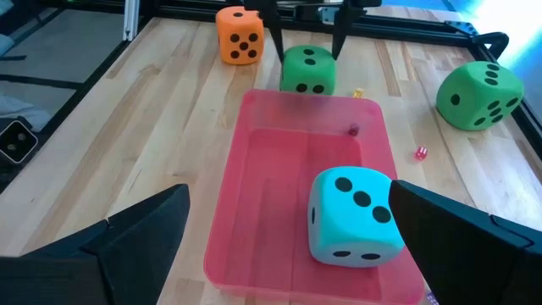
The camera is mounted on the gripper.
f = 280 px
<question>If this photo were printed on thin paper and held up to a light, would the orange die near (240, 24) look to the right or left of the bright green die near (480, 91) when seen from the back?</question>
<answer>Right.</answer>
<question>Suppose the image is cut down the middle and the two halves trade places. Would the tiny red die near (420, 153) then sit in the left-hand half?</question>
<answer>Yes.</answer>
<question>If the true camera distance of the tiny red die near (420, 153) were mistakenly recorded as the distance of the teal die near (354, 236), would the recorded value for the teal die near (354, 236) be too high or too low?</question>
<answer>Too high.</answer>
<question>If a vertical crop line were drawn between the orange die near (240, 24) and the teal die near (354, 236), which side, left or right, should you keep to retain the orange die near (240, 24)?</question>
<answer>Left.</answer>
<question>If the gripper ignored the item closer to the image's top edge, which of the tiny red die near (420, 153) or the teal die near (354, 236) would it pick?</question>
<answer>The teal die.</answer>
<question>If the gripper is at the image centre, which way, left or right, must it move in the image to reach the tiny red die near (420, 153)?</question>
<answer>Right.</answer>
